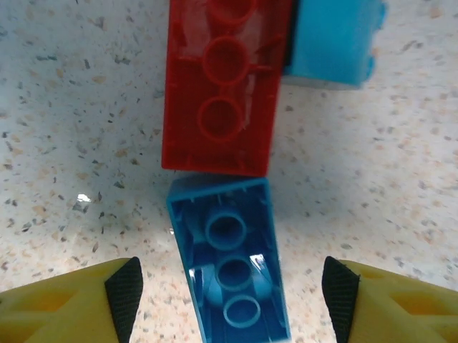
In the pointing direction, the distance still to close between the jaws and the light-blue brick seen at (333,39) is one centimetre.
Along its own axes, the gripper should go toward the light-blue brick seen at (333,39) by two centimetres right and seven centimetres up.
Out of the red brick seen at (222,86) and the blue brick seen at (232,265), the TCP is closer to the blue brick.
